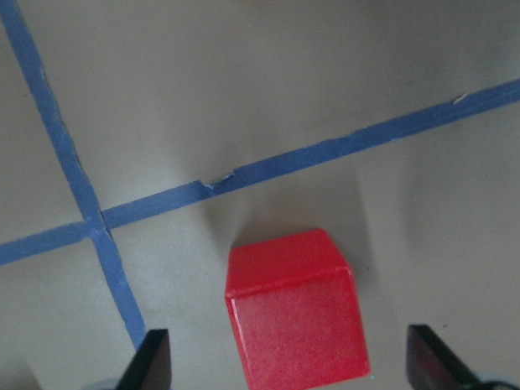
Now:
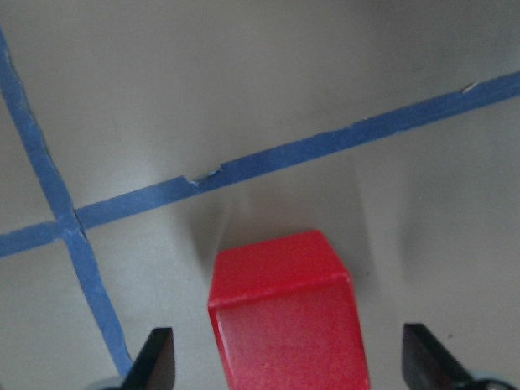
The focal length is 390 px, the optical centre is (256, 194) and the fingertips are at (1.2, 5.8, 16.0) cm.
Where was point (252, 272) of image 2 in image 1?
[263, 266]
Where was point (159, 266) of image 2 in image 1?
[178, 262]
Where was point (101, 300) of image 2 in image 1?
[125, 294]
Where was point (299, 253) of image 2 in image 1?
[306, 249]
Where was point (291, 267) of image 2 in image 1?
[299, 262]
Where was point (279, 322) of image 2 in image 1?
[289, 310]
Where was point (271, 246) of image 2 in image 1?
[280, 243]
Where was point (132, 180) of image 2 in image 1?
[154, 184]
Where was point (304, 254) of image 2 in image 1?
[310, 250]
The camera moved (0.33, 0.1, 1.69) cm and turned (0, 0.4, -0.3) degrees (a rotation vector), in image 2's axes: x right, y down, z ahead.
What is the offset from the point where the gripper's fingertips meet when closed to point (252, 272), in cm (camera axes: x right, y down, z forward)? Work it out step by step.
In image 1: (263, 266)
Lens distortion: small
Without the rotation = (263, 266) rotated by (0, -0.4, 0.3) degrees = (260, 266)
Disparity in x = 260 − 252 = 8 px, too small to triangulate
Estimated depth ≈ 14.4 cm
Right of the camera = (x − centre x) × depth / focal length = (252 − 256) × 14.4 / 390 = -0.1 cm
Down from the camera = (y − centre y) × depth / focal length = (272 − 194) × 14.4 / 390 = 2.9 cm
Offset = (right, down, depth) − fingertips = (-0.1, 2.9, 14.4) − (1.2, 5.8, 16.0) = (-1.3, -2.9, -1.6) cm
Would the fingertips close on that exact spot? no
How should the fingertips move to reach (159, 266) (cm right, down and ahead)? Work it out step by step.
In image 1: (178, 262)
Lens distortion: small
Without the rotation = (178, 262) rotated by (0, -0.4, 0.3) degrees = (175, 262)
Disparity in x = 175 − 159 = 16 px
Pixels from centre = 175 − 256 = -81 px
Depth = (focal length × move right − pixels from centre × move ahead) / disparity = (390 × 0.33 − (-81) × 1.69) / 16 = (128.7 − (-136.89)) / 16 = 265.59 / 16 = 16.6 cm
Right of the camera = (x − centre x) × depth / focal length = (159 − 256) × 16.6 / 390 = -4.1 cm
Down from the camera = (y − centre y) × depth / focal length = (266 − 194) × 16.6 / 390 = 3.1 cm
Offset = (right, down, depth) − fingertips = (-4.1, 3.1, 16.6) − (1.2, 5.8, 16.0) = (-5.3, -2.7, 0.6) cm
Would the fingertips close on that exact spot? no
